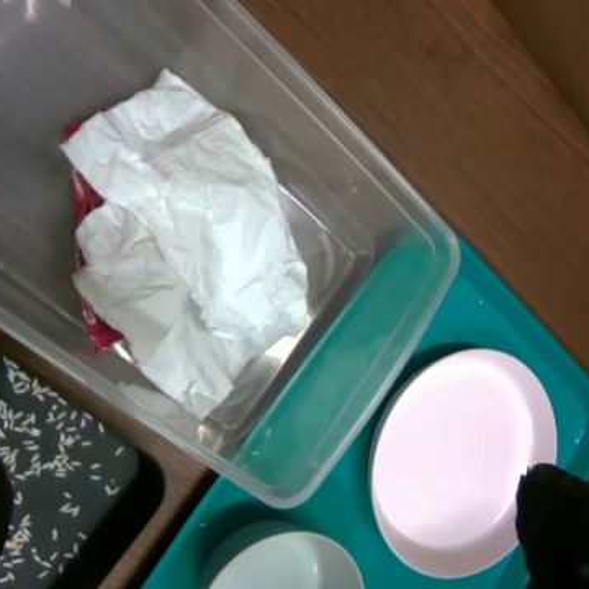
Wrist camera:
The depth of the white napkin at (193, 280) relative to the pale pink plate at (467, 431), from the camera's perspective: closer.
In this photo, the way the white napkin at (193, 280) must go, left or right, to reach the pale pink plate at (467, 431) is right.
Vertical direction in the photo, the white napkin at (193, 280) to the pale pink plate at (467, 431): down.
